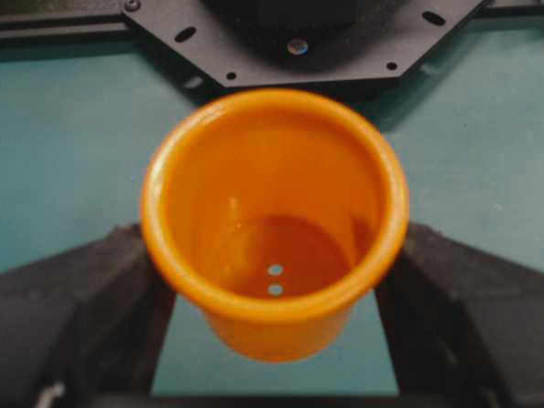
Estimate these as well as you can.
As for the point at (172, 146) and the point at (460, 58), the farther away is the point at (460, 58).
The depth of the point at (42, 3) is 312 mm.
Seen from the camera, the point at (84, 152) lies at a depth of 262 mm.
